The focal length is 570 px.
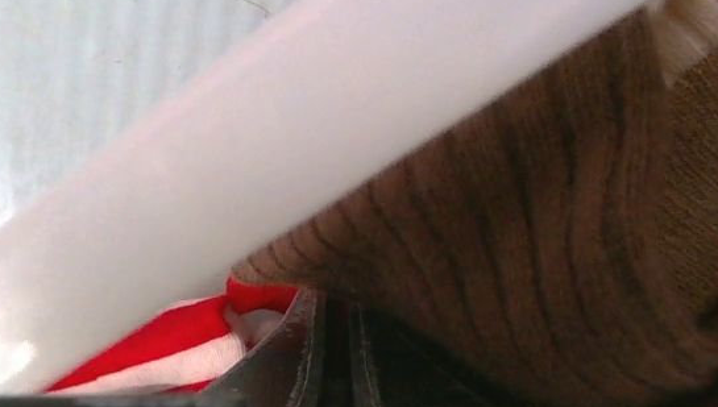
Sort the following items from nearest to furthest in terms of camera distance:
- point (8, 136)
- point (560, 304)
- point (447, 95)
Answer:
1. point (447, 95)
2. point (560, 304)
3. point (8, 136)

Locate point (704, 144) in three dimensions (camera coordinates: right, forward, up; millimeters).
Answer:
(64, 107, 11)

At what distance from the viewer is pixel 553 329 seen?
0.363 feet

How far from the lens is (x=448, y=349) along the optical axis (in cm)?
11.6

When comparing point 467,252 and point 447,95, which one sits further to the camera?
point 467,252

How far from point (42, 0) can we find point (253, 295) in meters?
0.088

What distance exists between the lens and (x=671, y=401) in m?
0.110

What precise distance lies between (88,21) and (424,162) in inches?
3.65

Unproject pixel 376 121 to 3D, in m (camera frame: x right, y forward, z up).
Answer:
(0.003, 0.088, 0.012)

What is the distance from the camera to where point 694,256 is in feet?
0.359

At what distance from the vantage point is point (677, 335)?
10.5 centimetres

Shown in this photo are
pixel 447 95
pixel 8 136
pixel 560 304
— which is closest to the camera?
pixel 447 95

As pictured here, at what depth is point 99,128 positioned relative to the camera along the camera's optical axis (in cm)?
14.8

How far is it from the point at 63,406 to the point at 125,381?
0.402 ft

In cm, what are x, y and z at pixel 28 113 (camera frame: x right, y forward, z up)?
(-8.6, 14.6, 2.3)

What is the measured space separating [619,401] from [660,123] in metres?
0.054

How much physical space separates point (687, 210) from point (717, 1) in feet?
0.129

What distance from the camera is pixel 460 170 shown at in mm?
106

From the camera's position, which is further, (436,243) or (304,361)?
(436,243)

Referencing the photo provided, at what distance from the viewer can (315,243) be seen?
113mm

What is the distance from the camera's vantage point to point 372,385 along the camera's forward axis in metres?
0.079

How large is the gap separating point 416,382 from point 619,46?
6.7 cm

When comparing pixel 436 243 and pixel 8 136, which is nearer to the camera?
pixel 436 243
